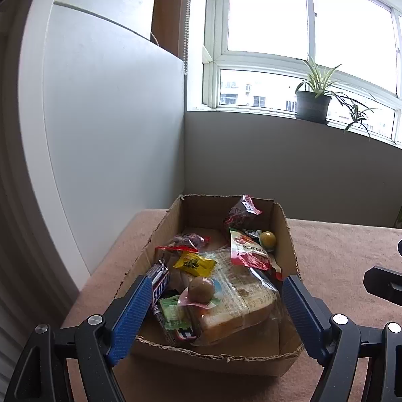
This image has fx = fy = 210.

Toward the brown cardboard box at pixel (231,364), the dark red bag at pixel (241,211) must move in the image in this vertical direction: down.
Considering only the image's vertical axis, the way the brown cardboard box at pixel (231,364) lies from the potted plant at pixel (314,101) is down.
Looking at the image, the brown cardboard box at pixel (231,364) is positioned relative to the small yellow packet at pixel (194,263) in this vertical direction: down.
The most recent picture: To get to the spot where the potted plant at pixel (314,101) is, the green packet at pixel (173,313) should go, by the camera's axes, 15.7 in to the right, 21.2 in up and 16.7 in forward.
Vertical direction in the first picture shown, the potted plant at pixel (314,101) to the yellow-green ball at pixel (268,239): down.
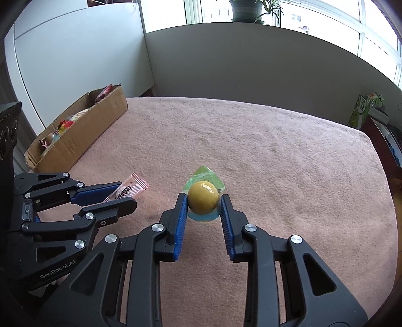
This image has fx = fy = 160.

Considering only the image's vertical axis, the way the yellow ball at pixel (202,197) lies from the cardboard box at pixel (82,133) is down.
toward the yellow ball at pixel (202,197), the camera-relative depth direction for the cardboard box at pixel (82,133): closer
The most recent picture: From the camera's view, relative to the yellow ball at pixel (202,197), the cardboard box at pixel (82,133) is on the left.
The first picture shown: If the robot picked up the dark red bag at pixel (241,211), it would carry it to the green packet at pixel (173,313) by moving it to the left in the frame.
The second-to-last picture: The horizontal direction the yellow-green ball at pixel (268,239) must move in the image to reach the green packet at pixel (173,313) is left.
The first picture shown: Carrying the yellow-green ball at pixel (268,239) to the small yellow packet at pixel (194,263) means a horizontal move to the left in the frame.
